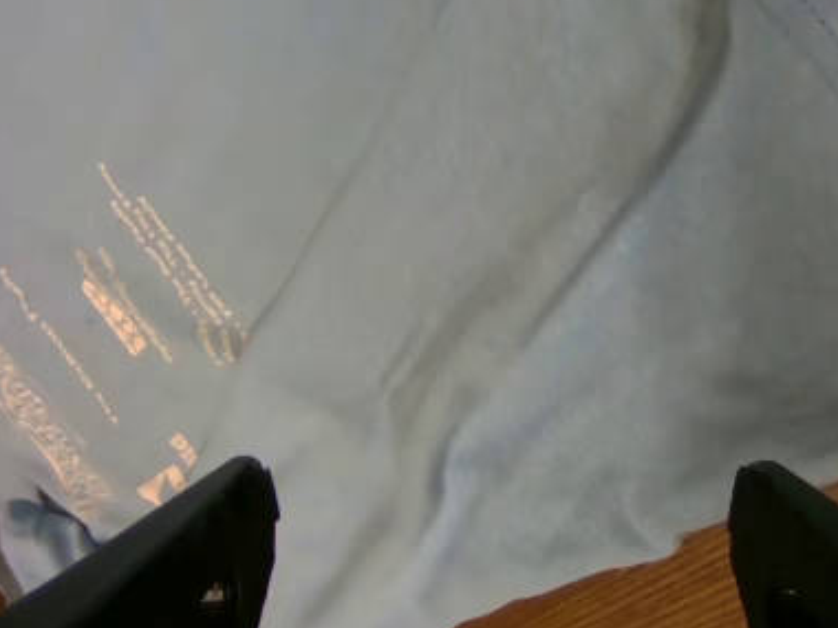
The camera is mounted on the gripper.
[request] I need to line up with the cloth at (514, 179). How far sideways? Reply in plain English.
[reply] 3 mm right, roughly.
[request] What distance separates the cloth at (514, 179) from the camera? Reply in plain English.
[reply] 195 mm or so.
